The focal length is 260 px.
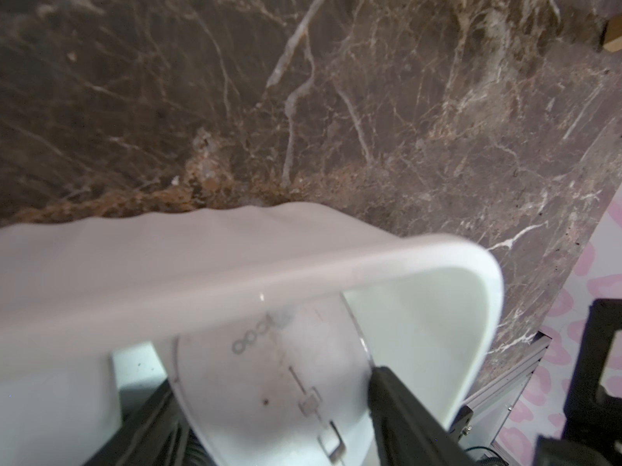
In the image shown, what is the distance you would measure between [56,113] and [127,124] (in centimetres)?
1.6

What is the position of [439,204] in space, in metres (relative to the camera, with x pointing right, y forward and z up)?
(0.072, 0.160, 0.015)

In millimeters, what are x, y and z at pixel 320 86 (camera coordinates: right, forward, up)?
(3, 95, 50)

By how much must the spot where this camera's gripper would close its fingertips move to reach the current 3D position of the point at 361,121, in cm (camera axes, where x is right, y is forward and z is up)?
(3.1, 1.5, 9.3)

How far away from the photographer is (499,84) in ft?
0.48

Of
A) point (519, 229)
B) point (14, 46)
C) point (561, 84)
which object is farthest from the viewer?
point (519, 229)

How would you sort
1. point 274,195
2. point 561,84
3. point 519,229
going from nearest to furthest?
point 274,195, point 561,84, point 519,229

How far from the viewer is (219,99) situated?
0.259 ft

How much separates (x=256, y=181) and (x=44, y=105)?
2.39 inches

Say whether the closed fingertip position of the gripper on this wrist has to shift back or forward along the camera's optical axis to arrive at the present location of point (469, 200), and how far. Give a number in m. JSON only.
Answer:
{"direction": "forward", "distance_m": 0.080}

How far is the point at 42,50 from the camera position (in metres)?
0.06

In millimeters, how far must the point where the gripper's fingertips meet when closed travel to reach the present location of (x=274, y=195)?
64

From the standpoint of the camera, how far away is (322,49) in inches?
3.57

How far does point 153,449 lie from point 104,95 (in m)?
0.09

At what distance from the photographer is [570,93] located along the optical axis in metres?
0.18

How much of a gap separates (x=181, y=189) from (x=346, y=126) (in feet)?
0.22

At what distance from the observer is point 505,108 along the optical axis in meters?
0.16

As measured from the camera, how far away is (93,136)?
65 mm

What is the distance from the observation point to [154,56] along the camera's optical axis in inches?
2.63

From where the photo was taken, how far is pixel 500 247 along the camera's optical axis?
22.4 centimetres

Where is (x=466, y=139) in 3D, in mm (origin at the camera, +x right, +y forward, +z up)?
(81, 150, 47)

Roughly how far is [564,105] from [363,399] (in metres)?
0.21

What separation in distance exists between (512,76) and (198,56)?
0.16 m

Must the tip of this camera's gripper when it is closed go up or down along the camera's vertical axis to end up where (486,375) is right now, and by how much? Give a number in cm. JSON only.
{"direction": "down", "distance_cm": 12.0}

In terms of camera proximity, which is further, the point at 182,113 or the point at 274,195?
the point at 274,195

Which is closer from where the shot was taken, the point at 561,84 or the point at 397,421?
the point at 397,421
